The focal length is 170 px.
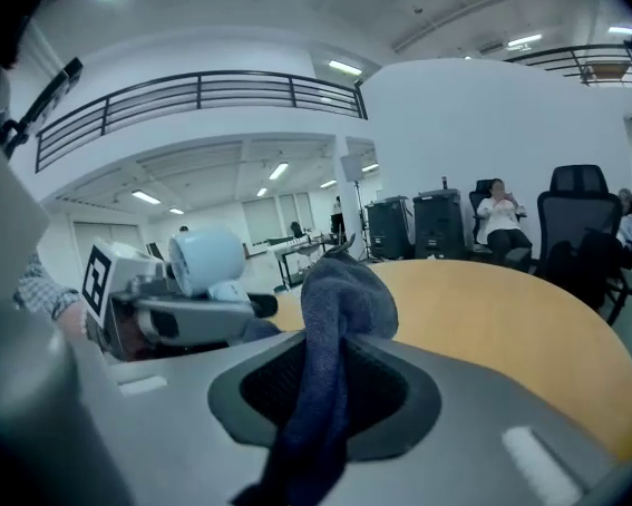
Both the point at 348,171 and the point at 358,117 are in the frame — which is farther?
the point at 358,117

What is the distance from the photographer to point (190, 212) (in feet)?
14.271

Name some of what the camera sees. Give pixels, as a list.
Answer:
- soft cloth (338, 295)

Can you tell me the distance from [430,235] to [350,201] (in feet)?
4.595

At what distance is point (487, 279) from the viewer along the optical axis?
36.8 centimetres

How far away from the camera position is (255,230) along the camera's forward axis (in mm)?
5209

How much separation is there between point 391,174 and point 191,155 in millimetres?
3440

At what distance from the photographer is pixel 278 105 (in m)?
2.124

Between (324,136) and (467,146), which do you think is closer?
(467,146)

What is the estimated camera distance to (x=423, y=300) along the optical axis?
0.397 metres

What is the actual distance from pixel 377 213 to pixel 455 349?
2.370 meters

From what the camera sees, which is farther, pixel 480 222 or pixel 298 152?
pixel 298 152

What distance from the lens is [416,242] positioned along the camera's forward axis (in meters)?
1.979

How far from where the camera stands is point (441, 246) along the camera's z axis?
169.3 centimetres

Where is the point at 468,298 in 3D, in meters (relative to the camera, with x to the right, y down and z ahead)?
(0.400, 0.122, 0.334)

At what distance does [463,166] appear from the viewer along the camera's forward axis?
1602 millimetres

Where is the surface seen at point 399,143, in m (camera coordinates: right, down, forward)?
(1.366, -1.850, 2.303)

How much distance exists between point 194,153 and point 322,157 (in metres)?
2.867
